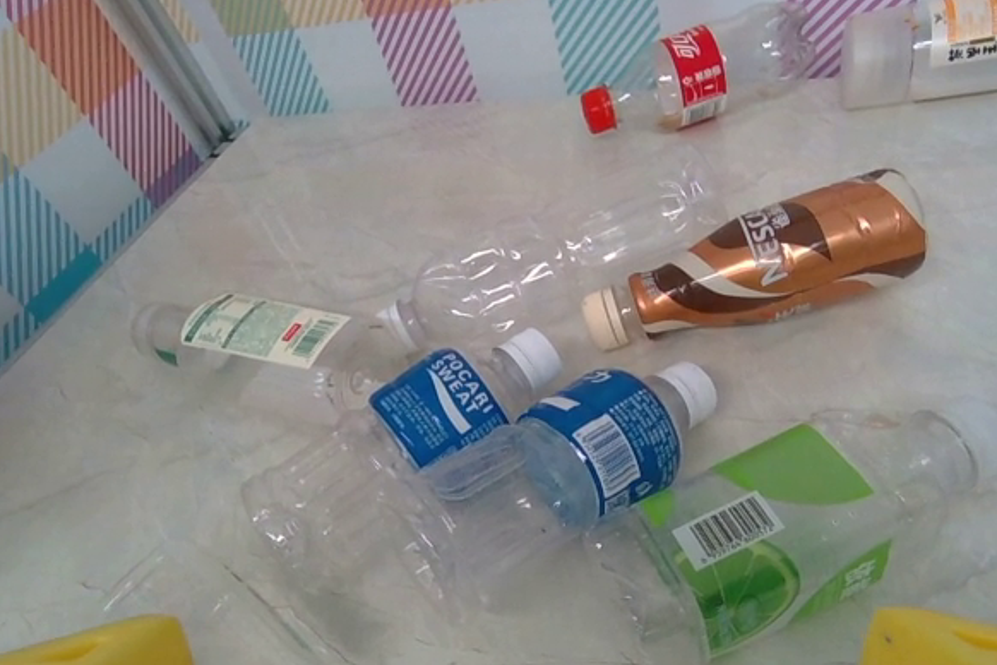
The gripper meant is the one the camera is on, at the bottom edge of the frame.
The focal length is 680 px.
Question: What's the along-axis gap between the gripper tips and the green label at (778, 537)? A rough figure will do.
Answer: 11 centimetres

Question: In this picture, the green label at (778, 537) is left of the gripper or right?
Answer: right

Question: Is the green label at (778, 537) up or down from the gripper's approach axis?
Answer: down

